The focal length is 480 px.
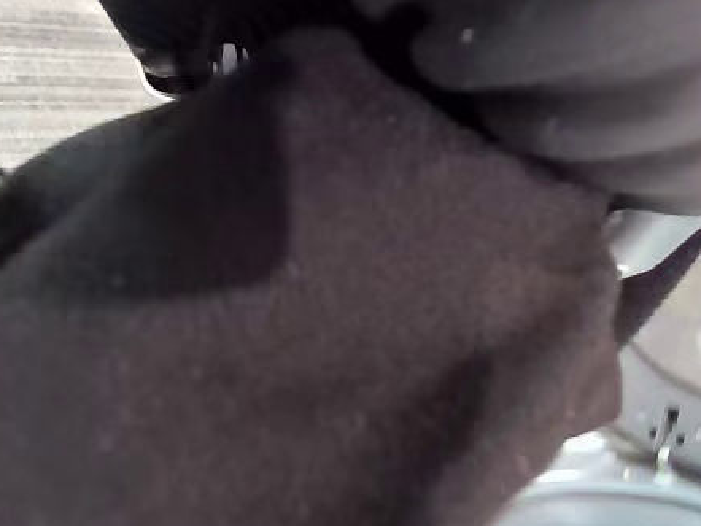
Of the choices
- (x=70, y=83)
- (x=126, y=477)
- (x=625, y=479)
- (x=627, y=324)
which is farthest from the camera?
(x=70, y=83)

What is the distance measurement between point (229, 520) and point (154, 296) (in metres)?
0.031

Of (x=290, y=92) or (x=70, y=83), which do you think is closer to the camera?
(x=290, y=92)

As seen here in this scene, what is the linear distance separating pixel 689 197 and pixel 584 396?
0.124 ft

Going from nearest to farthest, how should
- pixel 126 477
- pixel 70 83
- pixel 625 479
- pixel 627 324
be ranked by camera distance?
1. pixel 126 477
2. pixel 627 324
3. pixel 625 479
4. pixel 70 83

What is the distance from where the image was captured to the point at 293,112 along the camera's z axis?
0.230ft

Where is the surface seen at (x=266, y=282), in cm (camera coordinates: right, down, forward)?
(-1.2, 0.3, 6.9)

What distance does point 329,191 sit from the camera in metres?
0.071

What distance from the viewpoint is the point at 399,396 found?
72 mm

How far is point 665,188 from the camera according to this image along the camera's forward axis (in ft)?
0.231

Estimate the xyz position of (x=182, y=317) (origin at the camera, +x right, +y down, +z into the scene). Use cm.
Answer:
(-2.3, 0.7, 6.7)

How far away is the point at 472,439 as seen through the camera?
0.071 meters

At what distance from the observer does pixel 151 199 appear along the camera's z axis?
7.0 centimetres

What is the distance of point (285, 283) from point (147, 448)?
0.027 m

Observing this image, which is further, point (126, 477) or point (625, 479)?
point (625, 479)

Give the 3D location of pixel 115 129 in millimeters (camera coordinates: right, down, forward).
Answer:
(-36, -20, 75)

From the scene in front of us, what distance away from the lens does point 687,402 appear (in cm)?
35.5

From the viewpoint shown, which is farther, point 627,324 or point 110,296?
point 627,324

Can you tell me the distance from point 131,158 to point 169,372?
0.102ft

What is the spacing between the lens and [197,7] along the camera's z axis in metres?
0.075

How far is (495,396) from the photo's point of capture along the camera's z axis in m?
0.073

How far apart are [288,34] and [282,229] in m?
0.030

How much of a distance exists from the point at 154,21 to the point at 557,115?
2.56 inches
